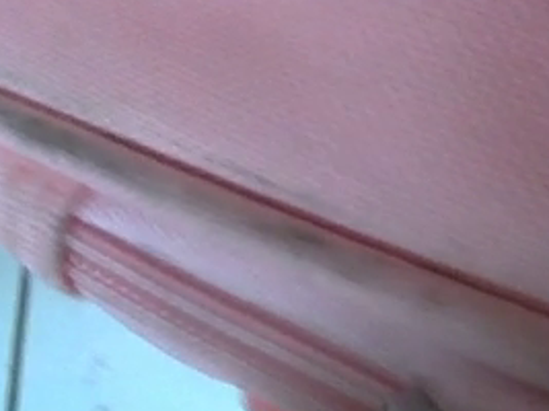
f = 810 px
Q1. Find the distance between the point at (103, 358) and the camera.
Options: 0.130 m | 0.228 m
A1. 0.228 m

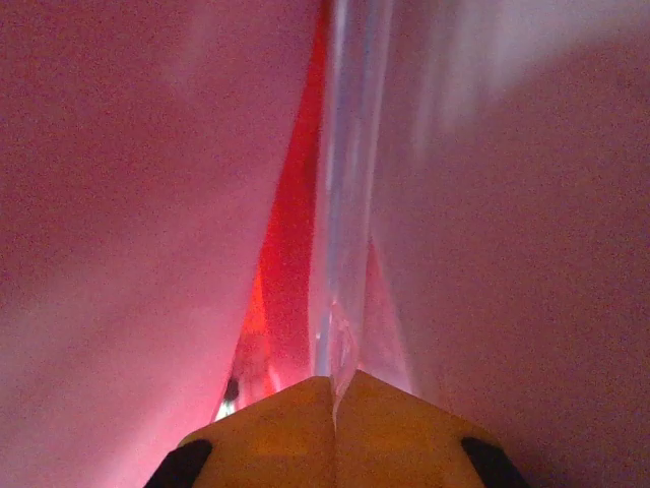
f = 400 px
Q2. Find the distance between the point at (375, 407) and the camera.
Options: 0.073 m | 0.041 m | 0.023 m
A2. 0.073 m

